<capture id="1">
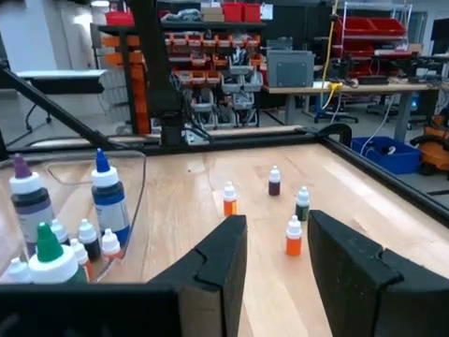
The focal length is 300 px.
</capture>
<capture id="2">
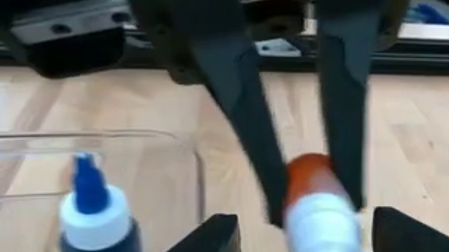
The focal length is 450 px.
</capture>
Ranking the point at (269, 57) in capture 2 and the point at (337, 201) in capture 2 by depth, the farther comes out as the point at (269, 57) in capture 2.
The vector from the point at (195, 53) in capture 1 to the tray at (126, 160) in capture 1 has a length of 5.1 ft.
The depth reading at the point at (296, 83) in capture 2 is 1.7 ft.
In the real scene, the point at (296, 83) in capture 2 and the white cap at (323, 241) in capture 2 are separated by 1.4 ft, point to point.
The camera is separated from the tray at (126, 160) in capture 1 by 2.2 ft.
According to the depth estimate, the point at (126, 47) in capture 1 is 7.6 ft from the camera.
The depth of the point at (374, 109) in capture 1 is 12.3 ft.
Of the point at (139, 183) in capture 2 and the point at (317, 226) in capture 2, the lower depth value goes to the point at (317, 226) in capture 2.
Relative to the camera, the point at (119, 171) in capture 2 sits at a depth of 1.2 ft.
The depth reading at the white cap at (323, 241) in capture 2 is 0.3 ft.
